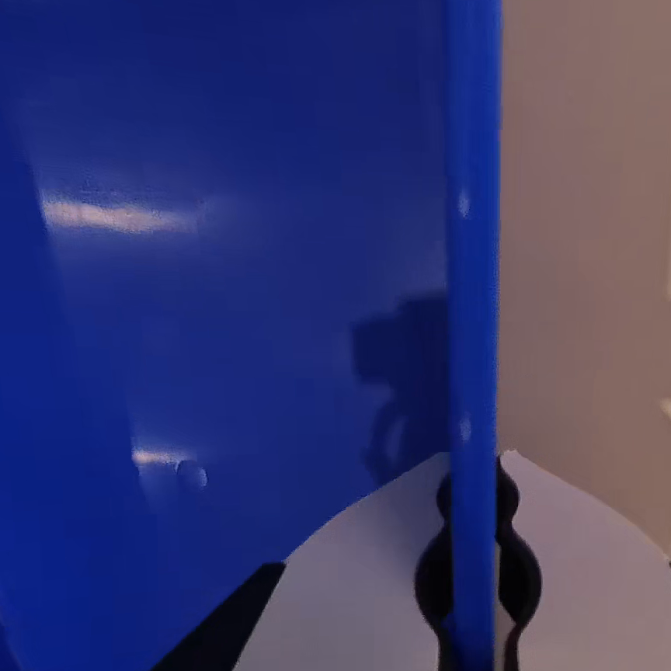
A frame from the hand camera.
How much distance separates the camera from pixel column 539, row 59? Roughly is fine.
15 cm
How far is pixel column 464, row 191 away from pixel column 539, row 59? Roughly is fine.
9 cm
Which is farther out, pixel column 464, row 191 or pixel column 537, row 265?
Pixel column 537, row 265
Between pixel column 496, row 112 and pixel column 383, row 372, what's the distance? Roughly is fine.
11 cm
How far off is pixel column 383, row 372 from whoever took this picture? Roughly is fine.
18 cm
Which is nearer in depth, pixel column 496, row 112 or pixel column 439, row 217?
Pixel column 496, row 112
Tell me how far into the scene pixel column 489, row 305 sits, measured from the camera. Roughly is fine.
8 cm
